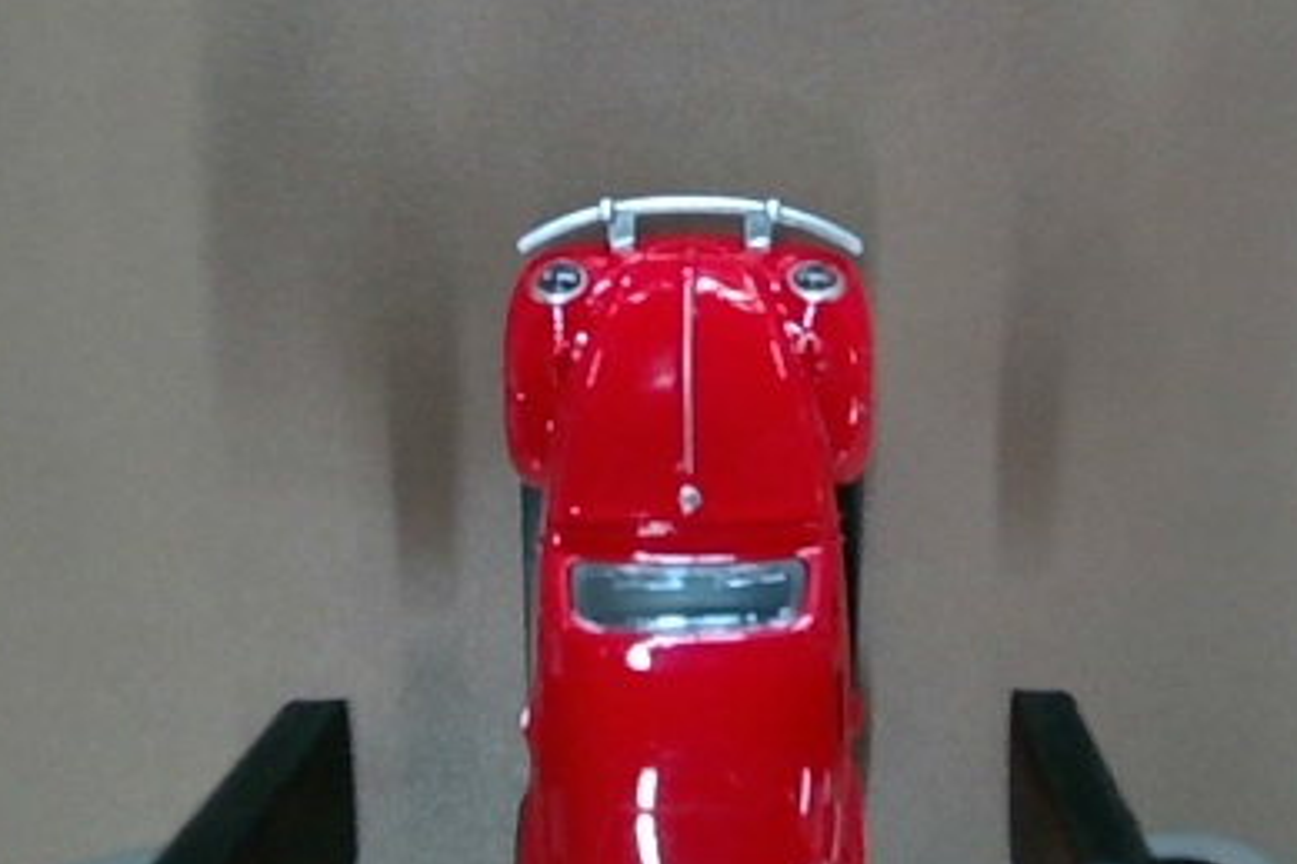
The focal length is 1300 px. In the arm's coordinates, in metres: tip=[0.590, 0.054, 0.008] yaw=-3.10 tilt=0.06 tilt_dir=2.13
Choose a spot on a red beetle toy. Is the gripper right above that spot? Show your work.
Red beetle toy: at (685, 638)
Spot straight below the gripper: (686, 736)
Error right in the picture ≈ 0.002 m
Error up in the picture ≈ 0.023 m
Picture right, in the arm's axes = (cos(yaw), sin(yaw)) = (cos(-3.10), sin(-3.10)) = (-0.999, -0.042)
Picture up, in the arm's axes = (-sin(yaw), cos(yaw)) = (0.042, -0.999)
Move = error right × picture right + error up × picture up = 0.002 × (-0.999, -0.042) + 0.023 × (0.042, -0.999) = (-0.001, -0.023) m
New position = tip + move = (0.590, 0.054) + (-0.001, -0.023) = (0.589, 0.031) m
Length of the move = √((-0.001)² + (-0.023)²) = 0.023 m
Lined up (within 0.02 m)? 0.023 ≥ 0.02, so no
